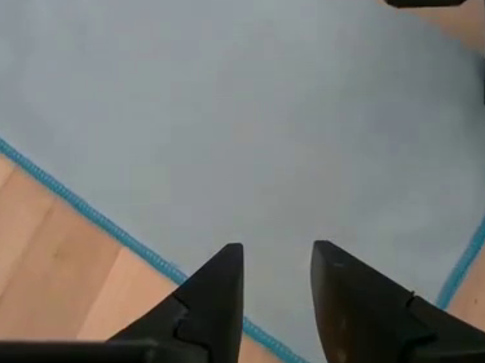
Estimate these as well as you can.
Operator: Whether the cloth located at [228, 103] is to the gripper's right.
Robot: No
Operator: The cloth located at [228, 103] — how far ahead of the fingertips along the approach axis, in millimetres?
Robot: 156
